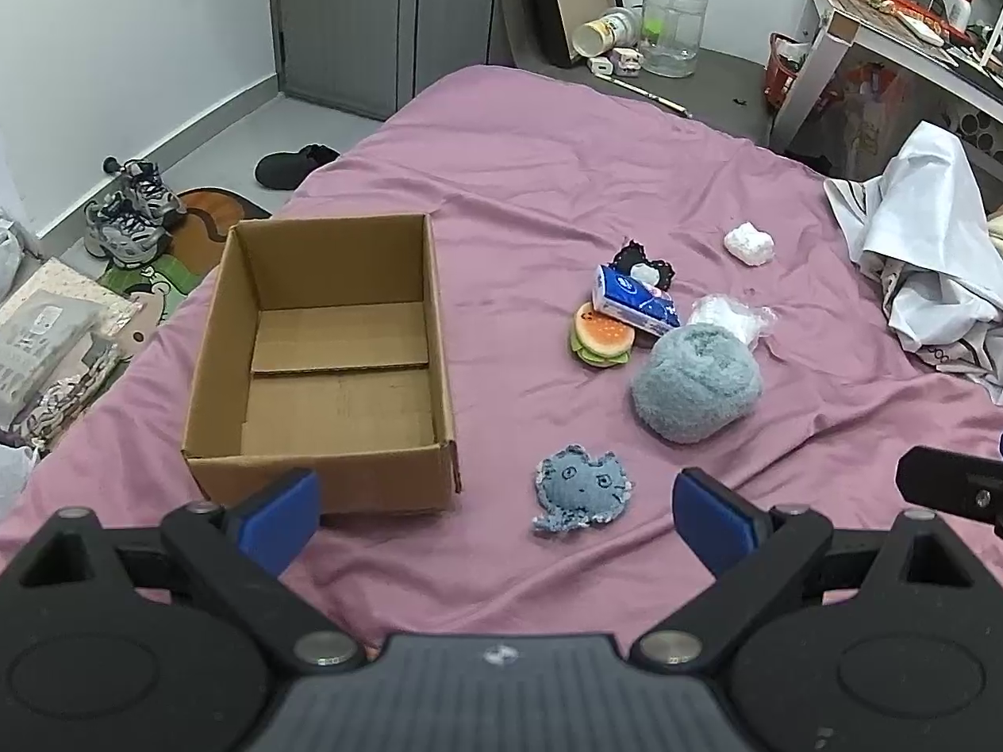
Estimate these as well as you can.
1. If this photo were flipped top-to-bottom, on which side would the fluffy blue-grey ball appear, left or right?
Right.
2. If the photo is cropped starting at the lower edge, would the fluffy blue-grey ball be removed before the black-and-white plush?
Yes.
3. Would turning the camera left swing it away from or toward the fluffy blue-grey ball?
Away from.
